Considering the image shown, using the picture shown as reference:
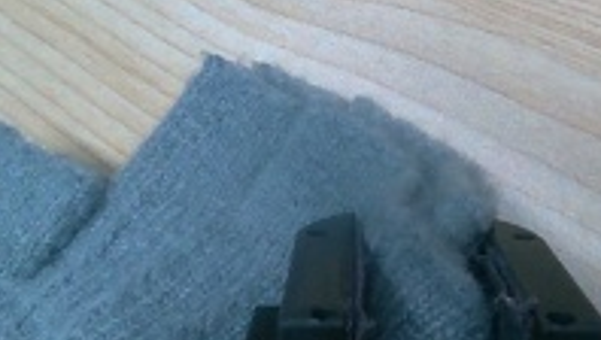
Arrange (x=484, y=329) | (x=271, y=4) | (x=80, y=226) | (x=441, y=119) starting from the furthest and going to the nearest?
(x=271, y=4) → (x=441, y=119) → (x=80, y=226) → (x=484, y=329)

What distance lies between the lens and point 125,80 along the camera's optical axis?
155mm

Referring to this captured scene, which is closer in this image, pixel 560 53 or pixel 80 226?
pixel 80 226

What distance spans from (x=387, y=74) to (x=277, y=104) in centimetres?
3.4

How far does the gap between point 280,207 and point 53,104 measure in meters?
0.08

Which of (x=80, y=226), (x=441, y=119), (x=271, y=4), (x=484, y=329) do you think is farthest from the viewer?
(x=271, y=4)

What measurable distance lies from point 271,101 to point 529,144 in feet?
0.16

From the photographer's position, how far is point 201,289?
3.78 inches

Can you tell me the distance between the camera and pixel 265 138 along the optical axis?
0.11 m

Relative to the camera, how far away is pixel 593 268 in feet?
0.36

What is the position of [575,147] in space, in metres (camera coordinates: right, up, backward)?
(0.052, 0.004, -0.122)

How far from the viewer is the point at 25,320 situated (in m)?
0.10

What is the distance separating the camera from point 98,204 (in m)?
0.12

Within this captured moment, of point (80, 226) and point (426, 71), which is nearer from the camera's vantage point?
point (80, 226)

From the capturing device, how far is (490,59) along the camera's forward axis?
0.14 meters

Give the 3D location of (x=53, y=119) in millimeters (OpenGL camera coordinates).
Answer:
(-55, 11, -155)

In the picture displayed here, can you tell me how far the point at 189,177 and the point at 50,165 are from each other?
0.03 m

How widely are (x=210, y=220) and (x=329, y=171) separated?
0.064 feet

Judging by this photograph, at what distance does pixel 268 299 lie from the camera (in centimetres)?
9.2

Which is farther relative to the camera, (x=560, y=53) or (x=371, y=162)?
(x=560, y=53)

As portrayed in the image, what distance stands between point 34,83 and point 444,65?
0.10 metres

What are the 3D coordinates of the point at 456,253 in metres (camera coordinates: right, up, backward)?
(0.022, -0.012, -0.091)

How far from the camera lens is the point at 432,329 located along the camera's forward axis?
0.270ft
